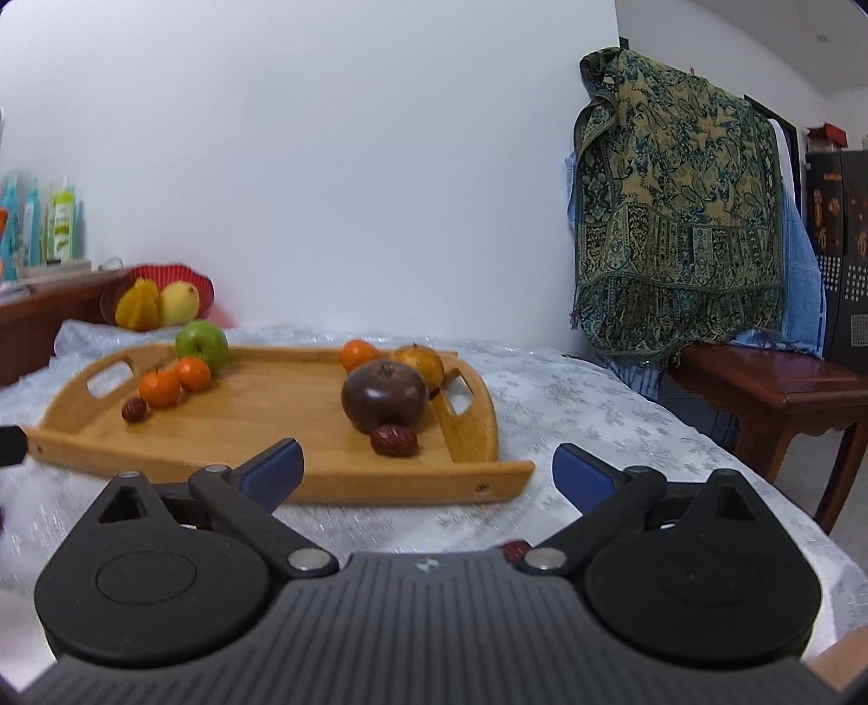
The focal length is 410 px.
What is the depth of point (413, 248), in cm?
75.3
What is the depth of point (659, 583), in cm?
4.6
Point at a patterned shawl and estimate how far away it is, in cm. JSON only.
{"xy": [679, 229], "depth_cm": 67.5}
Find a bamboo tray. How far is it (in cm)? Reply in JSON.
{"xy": [272, 395], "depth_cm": 34.9}
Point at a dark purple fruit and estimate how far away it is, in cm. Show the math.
Pixel: (381, 392)
Endpoints: (341, 401), (426, 388)
Span in pixels = √((426 − 341)² + (401 − 388)²) = 86 px
Physical span ≈ 6.3 cm
Distance from the camera = focal length × physical span ÷ span in pixels = 410 × 6.3 ÷ 86 = 30.0 cm
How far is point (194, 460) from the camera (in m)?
0.202
